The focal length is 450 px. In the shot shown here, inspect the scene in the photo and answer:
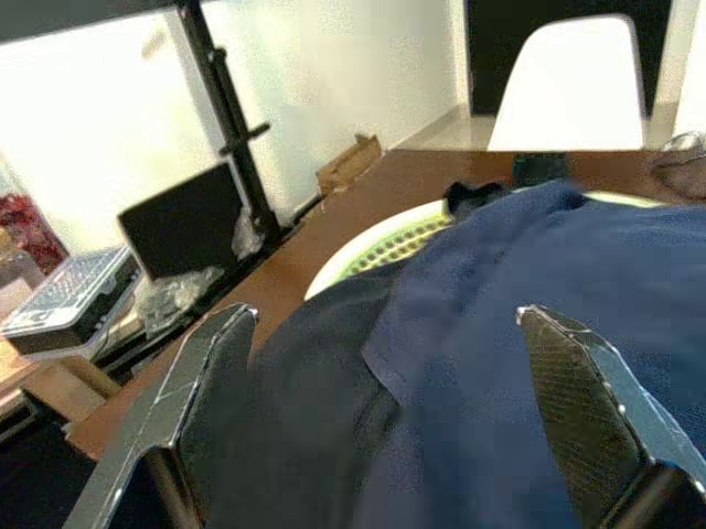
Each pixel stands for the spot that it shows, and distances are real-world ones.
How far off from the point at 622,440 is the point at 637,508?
0.010 meters

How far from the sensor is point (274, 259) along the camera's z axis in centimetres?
58.7

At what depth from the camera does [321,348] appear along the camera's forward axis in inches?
9.76

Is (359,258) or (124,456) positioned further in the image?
(359,258)

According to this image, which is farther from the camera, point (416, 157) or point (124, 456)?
point (416, 157)

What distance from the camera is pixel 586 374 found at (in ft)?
0.260

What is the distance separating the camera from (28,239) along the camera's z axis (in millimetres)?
694

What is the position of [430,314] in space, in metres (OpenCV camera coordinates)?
(0.037, 0.026, 0.226)

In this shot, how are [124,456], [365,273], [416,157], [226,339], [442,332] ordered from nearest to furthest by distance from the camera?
[124,456]
[226,339]
[442,332]
[365,273]
[416,157]

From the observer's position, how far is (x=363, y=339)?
241 millimetres

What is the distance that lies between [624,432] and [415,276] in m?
0.187

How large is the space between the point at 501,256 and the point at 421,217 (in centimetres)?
16.9

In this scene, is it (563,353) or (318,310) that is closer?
(563,353)

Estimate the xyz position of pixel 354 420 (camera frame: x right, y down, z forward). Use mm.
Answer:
(-1, 70, 199)

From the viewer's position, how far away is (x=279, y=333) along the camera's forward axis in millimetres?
273

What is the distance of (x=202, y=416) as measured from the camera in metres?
0.075

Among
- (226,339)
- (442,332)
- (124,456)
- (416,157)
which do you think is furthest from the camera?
(416,157)

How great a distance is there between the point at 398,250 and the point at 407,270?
12.1 cm

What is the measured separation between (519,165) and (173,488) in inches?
26.88

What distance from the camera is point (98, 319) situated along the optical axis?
1.777ft

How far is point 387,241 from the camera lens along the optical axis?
0.395 meters

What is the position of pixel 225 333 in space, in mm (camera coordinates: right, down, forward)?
(-27, 14, 93)

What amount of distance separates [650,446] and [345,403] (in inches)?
6.10
